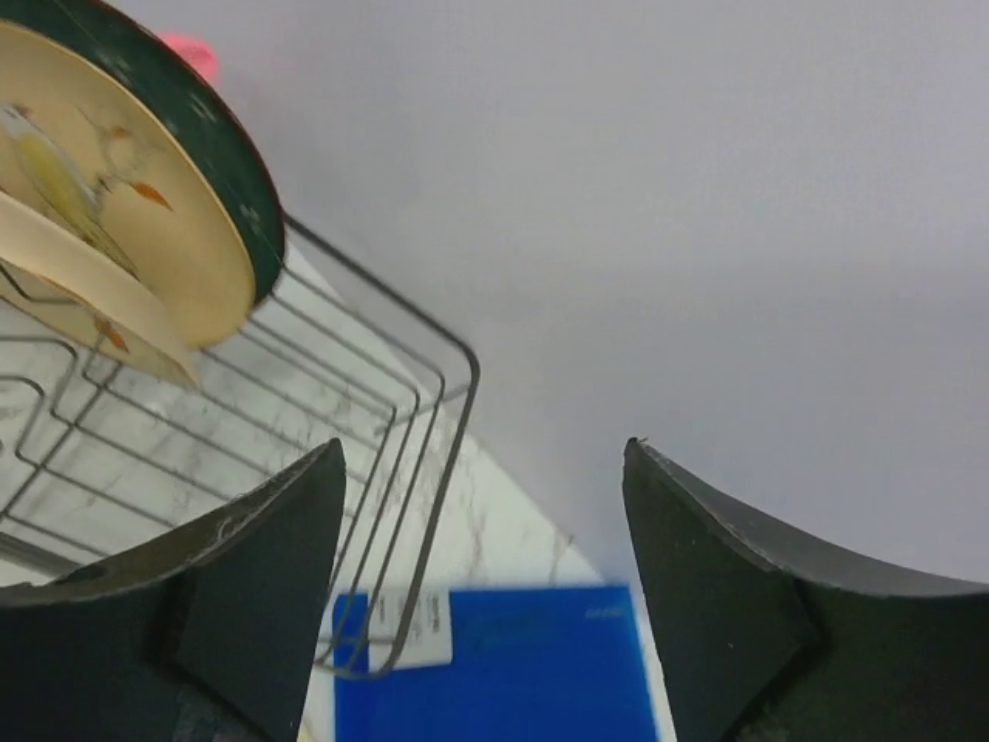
the dish rack at (115,455) horizontal side vs hand = left
the tan plate at (84,294) left/right of gripper = left
